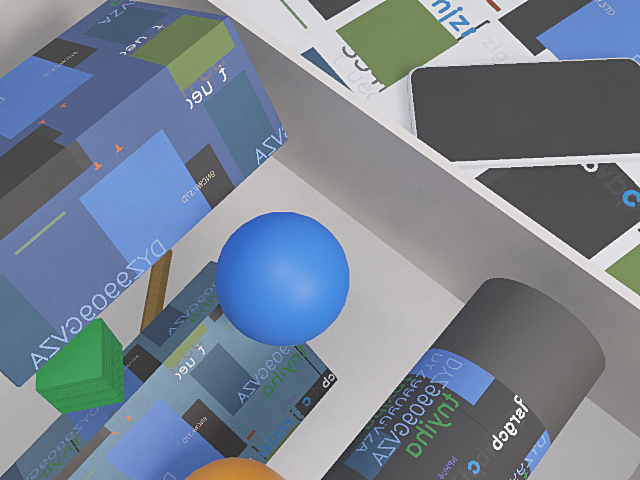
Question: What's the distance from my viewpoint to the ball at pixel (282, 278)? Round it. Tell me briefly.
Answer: Somewhere near 29 cm.

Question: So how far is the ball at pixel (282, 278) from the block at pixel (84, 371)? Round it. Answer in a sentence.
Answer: That's roughly 9 cm.

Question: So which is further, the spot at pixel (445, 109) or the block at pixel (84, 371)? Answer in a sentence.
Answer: The farther one is the spot at pixel (445, 109).

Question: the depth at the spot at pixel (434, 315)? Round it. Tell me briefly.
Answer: 42 cm.

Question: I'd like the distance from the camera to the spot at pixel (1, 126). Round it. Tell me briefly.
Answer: Somewhere near 31 cm.

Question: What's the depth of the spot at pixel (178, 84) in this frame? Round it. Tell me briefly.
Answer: 30 cm or so.

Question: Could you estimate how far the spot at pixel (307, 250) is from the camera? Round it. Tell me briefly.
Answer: Looks like 29 cm.

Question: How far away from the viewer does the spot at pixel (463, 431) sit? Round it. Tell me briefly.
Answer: Depth: 27 cm.

